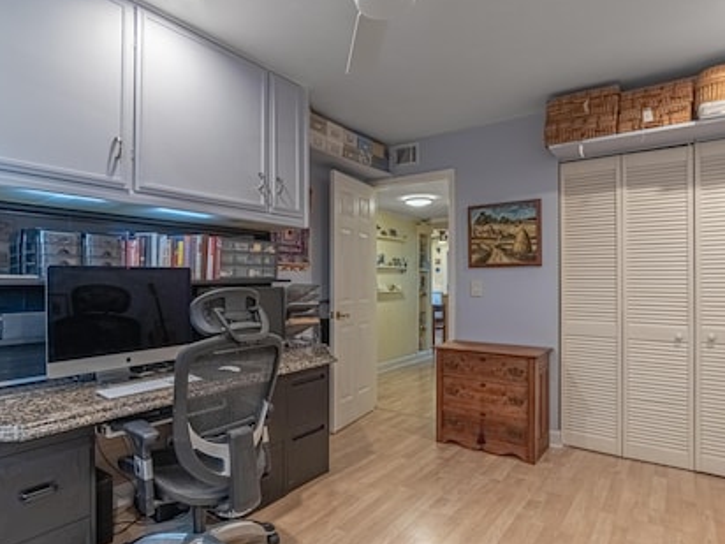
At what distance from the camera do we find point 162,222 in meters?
2.68

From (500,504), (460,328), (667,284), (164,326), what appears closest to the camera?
(164,326)

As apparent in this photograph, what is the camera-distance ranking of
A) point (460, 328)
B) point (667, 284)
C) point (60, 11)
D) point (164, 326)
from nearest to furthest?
point (60, 11), point (164, 326), point (667, 284), point (460, 328)

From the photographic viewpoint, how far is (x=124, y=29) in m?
1.99

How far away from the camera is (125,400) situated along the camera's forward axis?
1847 mm

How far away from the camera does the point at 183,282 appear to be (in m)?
2.36

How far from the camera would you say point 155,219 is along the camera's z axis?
2605mm

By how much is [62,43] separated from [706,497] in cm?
402

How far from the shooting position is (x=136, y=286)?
85.4 inches

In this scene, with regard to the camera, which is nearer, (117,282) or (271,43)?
(117,282)

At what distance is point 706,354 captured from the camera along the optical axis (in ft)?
10.3

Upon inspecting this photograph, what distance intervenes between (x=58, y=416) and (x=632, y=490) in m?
3.06

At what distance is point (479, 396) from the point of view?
3.47 m

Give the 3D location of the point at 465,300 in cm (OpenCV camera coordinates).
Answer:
(84, 22, 400)

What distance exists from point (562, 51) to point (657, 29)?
0.45m

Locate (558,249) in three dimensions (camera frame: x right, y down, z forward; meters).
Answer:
(1.45, -0.18, 3.60)

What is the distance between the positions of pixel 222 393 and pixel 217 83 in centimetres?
164

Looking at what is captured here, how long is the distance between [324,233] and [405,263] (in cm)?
323

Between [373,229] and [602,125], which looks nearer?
[602,125]

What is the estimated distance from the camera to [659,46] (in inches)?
105

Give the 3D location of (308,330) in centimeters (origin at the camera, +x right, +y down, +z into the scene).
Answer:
(-40, 41, 337)

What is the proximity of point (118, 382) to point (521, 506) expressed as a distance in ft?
7.28

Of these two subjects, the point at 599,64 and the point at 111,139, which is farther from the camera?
the point at 599,64
